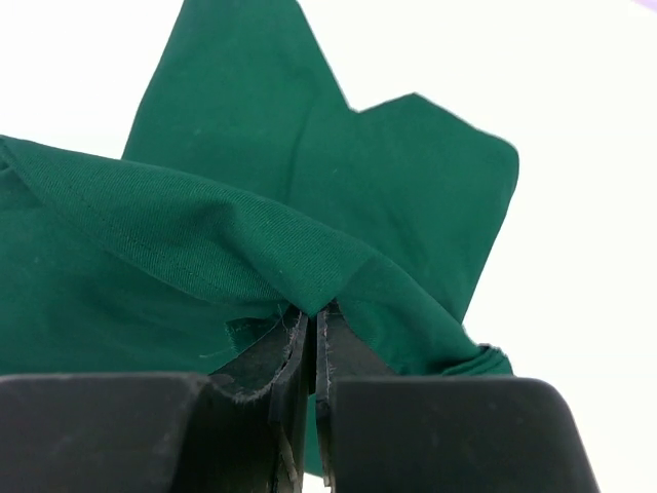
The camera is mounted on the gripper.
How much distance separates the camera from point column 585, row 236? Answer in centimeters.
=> 35.5 cm
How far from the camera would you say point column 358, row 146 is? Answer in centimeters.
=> 29.3 cm
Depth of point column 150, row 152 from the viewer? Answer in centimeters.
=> 26.4 cm
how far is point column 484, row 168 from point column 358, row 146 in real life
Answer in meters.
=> 0.101 m
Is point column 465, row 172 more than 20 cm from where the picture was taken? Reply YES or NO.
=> YES
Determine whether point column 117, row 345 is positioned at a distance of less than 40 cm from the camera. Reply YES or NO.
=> YES
